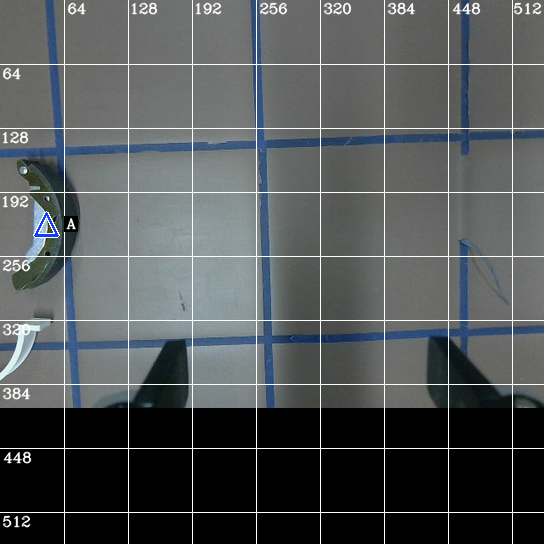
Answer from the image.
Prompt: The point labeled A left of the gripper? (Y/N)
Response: Y

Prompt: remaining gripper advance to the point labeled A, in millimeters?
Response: 302 mm

